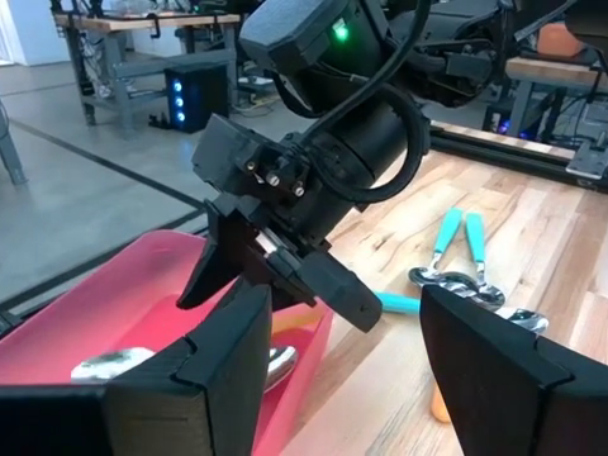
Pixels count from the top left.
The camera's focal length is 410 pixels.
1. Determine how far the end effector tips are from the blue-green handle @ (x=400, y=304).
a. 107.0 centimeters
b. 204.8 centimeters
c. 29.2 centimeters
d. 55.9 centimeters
c.
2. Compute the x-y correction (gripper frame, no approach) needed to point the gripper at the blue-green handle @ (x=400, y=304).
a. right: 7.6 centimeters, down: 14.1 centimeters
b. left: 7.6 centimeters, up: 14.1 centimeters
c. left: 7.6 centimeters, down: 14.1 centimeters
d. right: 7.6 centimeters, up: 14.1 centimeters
a.
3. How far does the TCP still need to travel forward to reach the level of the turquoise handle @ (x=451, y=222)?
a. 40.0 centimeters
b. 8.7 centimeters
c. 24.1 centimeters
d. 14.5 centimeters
a.
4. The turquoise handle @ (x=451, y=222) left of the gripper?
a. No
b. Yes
a.
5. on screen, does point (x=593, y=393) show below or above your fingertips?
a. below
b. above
a.
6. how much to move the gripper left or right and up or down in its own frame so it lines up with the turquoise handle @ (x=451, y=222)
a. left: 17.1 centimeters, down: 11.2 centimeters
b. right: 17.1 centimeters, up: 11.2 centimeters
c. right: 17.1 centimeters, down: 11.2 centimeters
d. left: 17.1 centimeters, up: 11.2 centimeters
c.
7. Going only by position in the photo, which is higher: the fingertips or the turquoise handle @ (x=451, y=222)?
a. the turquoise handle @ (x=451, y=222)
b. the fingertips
a.
